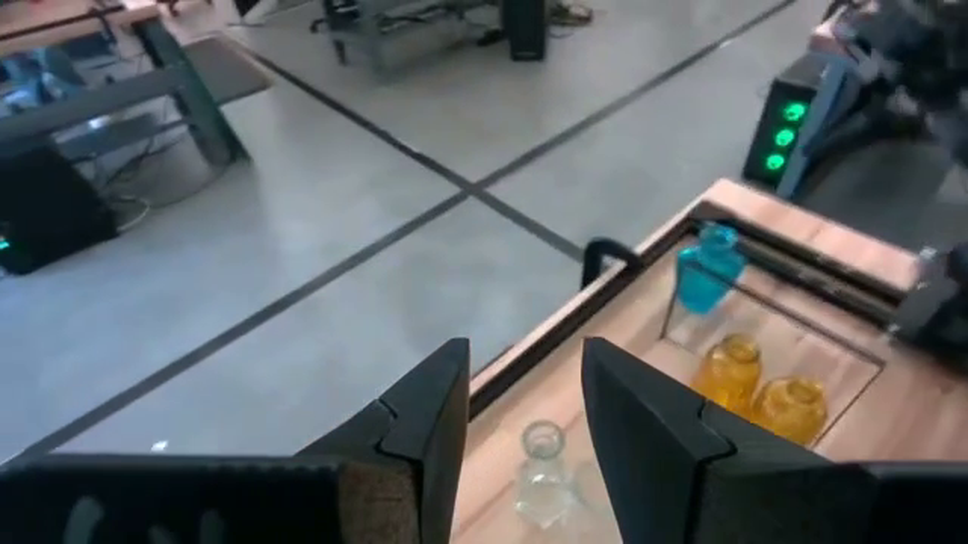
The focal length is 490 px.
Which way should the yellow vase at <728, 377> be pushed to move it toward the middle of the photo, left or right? left
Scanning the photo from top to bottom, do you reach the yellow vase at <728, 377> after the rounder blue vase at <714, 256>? yes
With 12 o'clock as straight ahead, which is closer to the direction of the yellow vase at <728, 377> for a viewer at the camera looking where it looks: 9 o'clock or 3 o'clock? 3 o'clock
